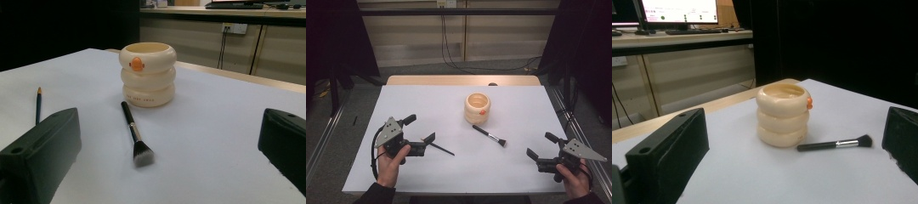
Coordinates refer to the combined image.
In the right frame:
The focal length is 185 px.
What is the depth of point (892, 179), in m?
0.28
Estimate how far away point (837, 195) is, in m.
0.26
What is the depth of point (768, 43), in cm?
148.3
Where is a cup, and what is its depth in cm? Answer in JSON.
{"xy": [781, 115], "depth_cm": 31.5}
